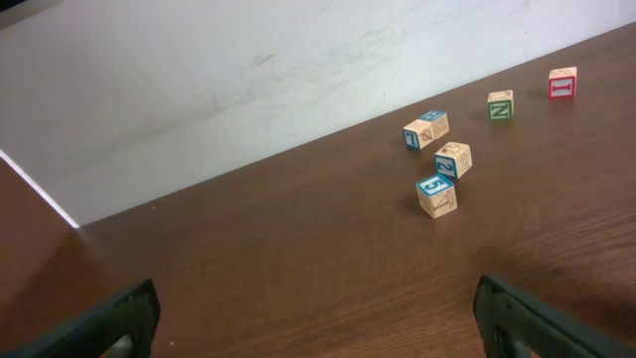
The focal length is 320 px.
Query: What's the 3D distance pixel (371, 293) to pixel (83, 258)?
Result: Around 533 mm
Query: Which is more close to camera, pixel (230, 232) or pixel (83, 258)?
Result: Pixel (230, 232)
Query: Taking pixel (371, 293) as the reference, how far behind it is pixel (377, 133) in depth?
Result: Around 268 mm
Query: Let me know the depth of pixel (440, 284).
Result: Around 277 mm
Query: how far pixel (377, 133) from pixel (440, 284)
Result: Around 333 mm
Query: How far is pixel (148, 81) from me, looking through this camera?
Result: Around 566 mm
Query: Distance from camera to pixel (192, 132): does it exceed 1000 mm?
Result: Nope
